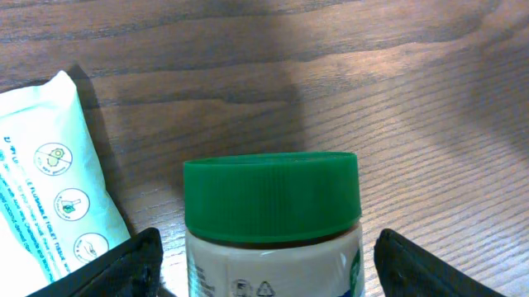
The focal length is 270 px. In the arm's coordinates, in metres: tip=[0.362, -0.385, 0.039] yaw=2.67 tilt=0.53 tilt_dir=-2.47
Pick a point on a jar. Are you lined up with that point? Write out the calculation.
Jar: pixel (274, 213)
Where the gripper would land: (263, 243)
Offset right in the image ≈ -0.003 m
Offset up in the image ≈ 0.015 m
Image right, in the arm's axes = (cos(yaw), sin(yaw)) = (cos(2.67), sin(2.67)) = (-0.891, 0.454)
Image up, in the arm's axes = (-sin(yaw), cos(yaw)) = (-0.454, -0.891)
Move = offset right · image right + offset up · image up = -0.003 · (-0.891, 0.454) + 0.015 · (-0.454, -0.891) = (-0.004, -0.015) m
New position = tip + move = (0.362, -0.385) + (-0.004, -0.015) = (0.358, -0.400) m
Distance to move = √((-0.004)² + (-0.015)²) = 0.016 m
Lined up (within 0.02 m)? 0.016 < 0.02, so yes
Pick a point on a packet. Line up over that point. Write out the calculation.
Packet: pixel (61, 219)
Where the gripper would land: (263, 243)
Offset right in the image ≈ -0.075 m
Offset up in the image ≈ 0.006 m
Image right, in the arm's axes = (cos(yaw), sin(yaw)) = (cos(2.67), sin(2.67)) = (-0.891, 0.454)
Image up, in the arm's axes = (-sin(yaw), cos(yaw)) = (-0.454, -0.891)
Move = offset right · image right + offset up · image up = -0.075 · (-0.891, 0.454) + 0.006 · (-0.454, -0.891) = (0.064, -0.039) m
New position = tip + move = (0.362, -0.385) + (0.064, -0.039) = (0.426, -0.424) m
Distance to move = √(0.064² + (-0.039)²) = 0.075 m
Lined up before the move (within 0.02 m)? 0.075 ≥ 0.02, so no
